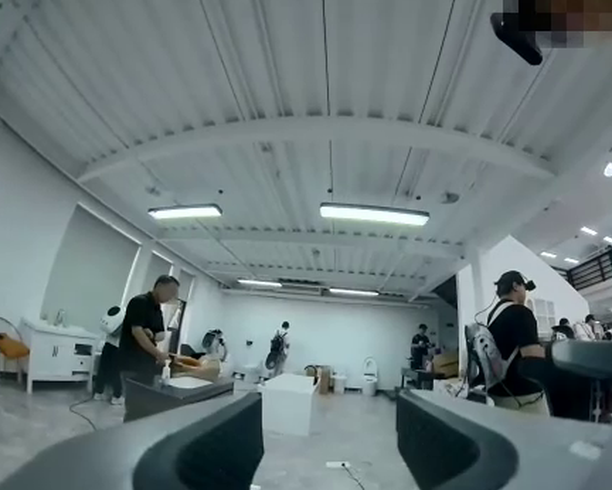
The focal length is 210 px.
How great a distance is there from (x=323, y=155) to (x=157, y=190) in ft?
6.045

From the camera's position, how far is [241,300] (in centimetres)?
490.4

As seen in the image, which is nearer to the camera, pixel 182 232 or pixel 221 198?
pixel 221 198

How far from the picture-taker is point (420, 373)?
8.915 feet

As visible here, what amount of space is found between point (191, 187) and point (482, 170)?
326.2 centimetres

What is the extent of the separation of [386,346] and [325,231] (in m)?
2.980

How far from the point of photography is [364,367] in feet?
13.176

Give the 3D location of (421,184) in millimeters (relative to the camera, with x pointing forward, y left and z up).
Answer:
(2051, -1180, 669)

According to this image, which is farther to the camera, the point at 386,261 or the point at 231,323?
the point at 231,323

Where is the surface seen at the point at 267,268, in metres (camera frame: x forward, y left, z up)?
(4.865, 0.899, -0.523)

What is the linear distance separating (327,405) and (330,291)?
2430mm

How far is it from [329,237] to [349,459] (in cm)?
287.6

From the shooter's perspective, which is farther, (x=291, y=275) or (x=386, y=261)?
(x=291, y=275)

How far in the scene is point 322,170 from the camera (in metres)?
2.175

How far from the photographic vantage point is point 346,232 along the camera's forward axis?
3.212m

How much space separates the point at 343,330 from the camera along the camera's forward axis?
4.384 m

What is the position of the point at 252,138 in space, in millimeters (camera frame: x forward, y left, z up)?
(1692, 433, 873)

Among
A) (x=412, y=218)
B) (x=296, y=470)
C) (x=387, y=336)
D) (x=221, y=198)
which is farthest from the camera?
(x=387, y=336)

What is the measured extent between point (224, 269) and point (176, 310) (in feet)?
5.154

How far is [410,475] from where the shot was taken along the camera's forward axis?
104.5 cm

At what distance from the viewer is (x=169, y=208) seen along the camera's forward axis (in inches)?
101.31

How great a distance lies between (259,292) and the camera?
4961mm

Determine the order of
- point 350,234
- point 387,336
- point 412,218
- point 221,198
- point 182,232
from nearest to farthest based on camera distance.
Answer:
point 412,218 < point 221,198 < point 350,234 < point 182,232 < point 387,336
